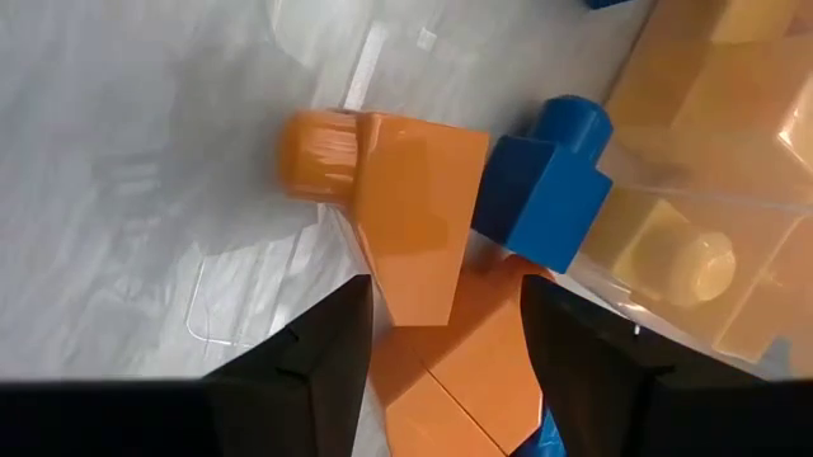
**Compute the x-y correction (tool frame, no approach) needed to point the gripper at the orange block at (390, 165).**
0.014 metres to the left / 0.034 metres up

